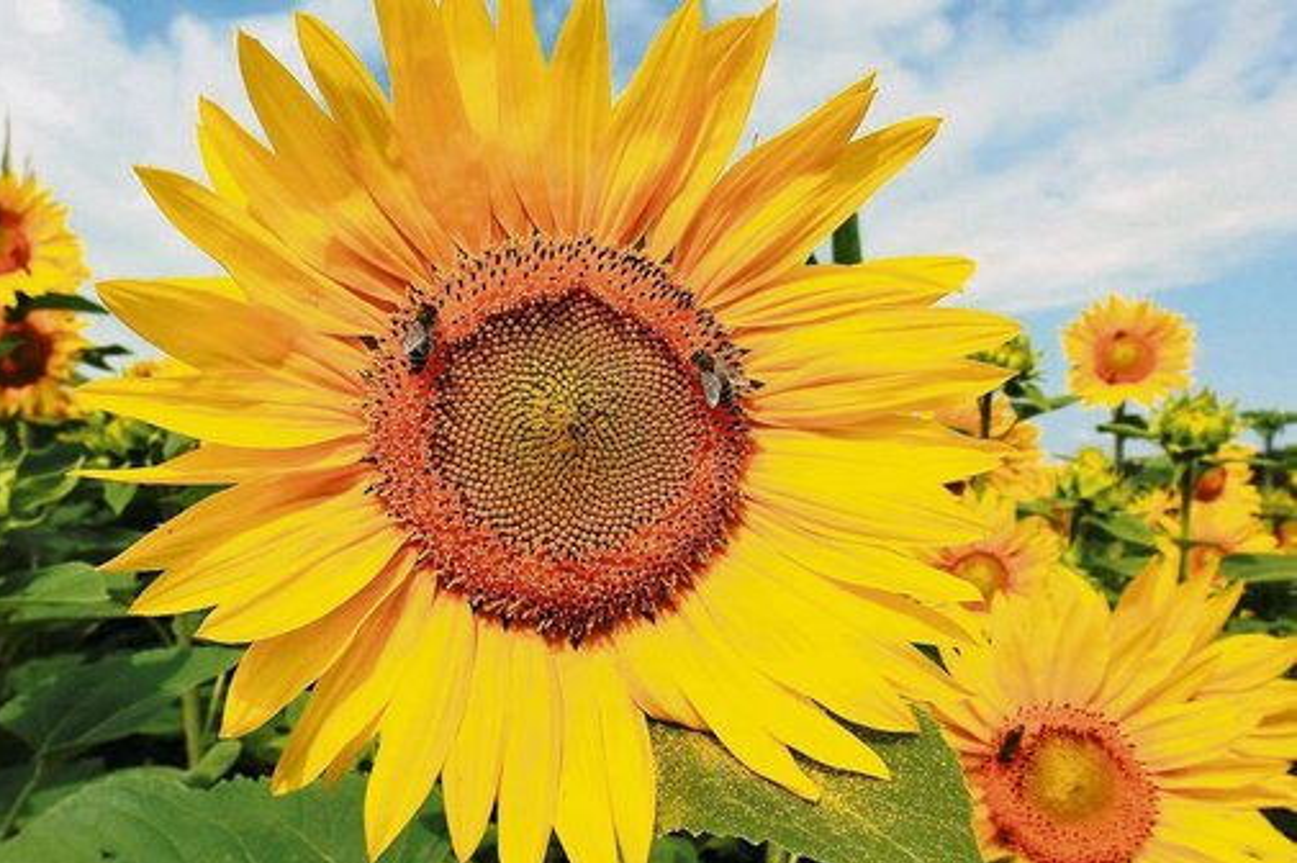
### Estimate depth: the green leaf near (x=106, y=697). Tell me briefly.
Close to 84.9 cm.

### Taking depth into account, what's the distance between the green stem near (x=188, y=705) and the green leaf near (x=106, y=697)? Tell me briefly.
Roughly 7.3 cm in a straight line.

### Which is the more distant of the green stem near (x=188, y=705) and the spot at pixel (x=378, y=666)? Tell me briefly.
The more distant is the green stem near (x=188, y=705).

